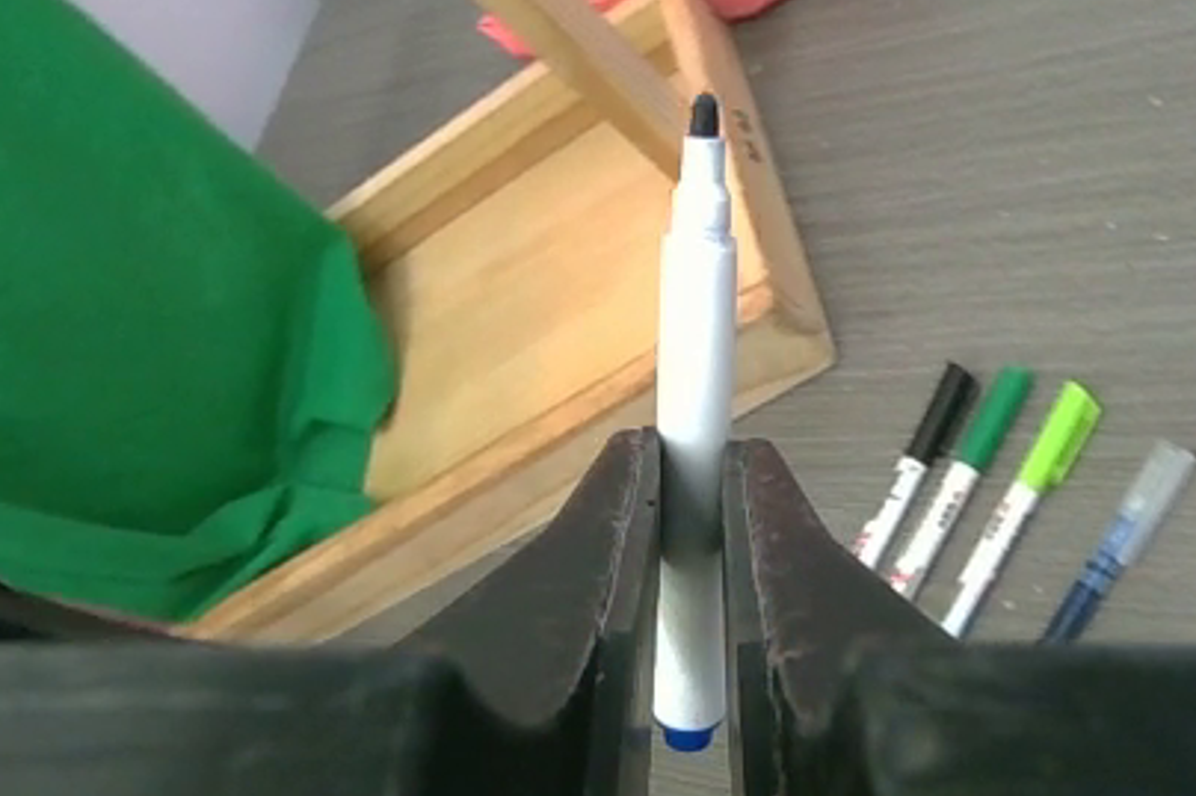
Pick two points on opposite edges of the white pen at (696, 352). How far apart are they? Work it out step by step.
Real span: about 8.6 cm
Opposite edges: (693, 750), (699, 96)
Span in pixels = sqrt((699 - 693)^2 + (750 - 96)^2) = 654 px
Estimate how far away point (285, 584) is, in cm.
54.7
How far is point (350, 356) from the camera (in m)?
0.632
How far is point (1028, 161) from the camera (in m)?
0.486
